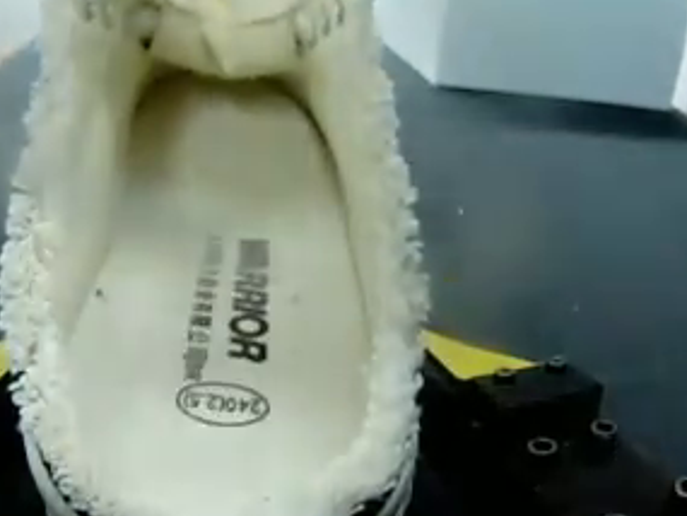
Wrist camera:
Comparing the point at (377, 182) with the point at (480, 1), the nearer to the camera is the point at (377, 182).
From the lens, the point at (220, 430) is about 8.7 cm away.
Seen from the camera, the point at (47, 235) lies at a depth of 8.0 cm.
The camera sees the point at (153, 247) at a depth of 12.6 cm.
